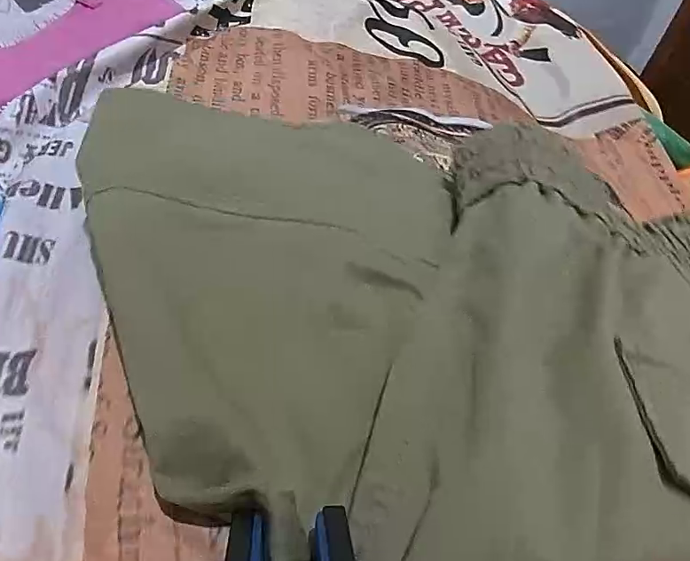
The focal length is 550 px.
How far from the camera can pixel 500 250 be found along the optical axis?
0.596 ft

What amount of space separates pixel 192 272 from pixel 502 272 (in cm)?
9.7

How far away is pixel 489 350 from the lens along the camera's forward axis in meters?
0.148

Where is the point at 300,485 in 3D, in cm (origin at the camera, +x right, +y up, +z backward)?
(-1.0, -4.7, -11.8)

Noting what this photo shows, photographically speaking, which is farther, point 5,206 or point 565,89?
point 565,89

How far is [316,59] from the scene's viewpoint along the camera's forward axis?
0.331 metres

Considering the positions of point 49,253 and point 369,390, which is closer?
point 369,390

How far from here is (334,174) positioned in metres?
0.194

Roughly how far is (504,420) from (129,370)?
101 millimetres

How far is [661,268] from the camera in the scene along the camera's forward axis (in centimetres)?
20.0

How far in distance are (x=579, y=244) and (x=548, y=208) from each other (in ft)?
0.066

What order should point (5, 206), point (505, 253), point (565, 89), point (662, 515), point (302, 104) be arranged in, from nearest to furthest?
point (662, 515) < point (505, 253) < point (5, 206) < point (302, 104) < point (565, 89)

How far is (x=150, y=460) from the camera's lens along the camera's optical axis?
124 millimetres

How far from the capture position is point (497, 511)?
11.6cm

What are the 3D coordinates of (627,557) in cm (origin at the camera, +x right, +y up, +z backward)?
(7.7, -6.8, -11.6)

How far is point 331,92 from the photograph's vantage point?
32.1cm
